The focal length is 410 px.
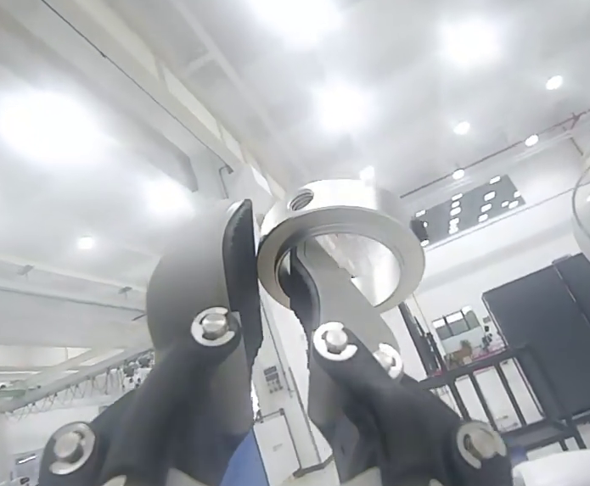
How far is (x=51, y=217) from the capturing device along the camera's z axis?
492.2 cm

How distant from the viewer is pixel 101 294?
5287 millimetres

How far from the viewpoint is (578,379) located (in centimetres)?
420.0

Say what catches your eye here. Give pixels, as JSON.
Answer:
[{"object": "silver metal ring", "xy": [339, 243]}]

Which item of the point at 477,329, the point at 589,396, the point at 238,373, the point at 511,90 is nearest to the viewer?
the point at 238,373

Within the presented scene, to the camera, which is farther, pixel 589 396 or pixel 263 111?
pixel 263 111

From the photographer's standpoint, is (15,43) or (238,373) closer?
(238,373)

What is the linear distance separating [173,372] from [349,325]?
4.2cm

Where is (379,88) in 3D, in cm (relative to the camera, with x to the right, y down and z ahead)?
(121.8, -221.6, 584.3)

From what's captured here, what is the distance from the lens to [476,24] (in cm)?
521.2

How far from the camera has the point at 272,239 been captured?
0.408 ft

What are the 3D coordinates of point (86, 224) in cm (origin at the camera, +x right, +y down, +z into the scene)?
(-275.9, -24.7, 523.2)

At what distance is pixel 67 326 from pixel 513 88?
285.77 inches

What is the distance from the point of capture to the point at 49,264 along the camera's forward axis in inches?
199.98

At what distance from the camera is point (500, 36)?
540.2 centimetres

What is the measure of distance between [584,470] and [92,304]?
584.2 cm

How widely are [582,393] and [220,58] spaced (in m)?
5.575

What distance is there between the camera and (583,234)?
40.7 cm
